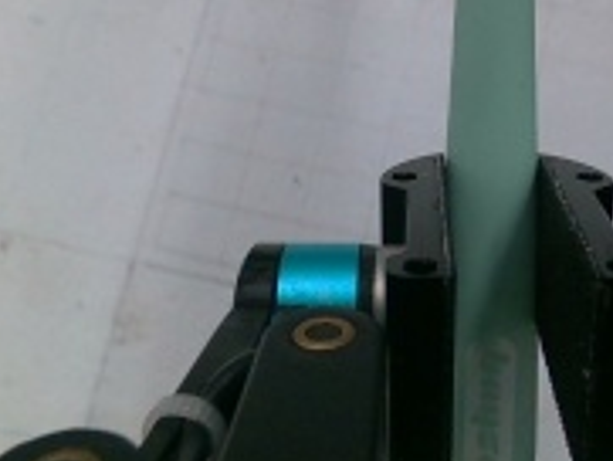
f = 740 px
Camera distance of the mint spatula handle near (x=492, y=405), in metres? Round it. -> About 0.09m
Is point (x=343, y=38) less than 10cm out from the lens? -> No
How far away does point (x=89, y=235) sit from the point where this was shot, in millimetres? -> About 274mm
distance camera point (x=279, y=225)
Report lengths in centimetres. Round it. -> About 26cm
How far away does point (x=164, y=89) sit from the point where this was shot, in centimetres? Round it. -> About 28cm
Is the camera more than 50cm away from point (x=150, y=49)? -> No
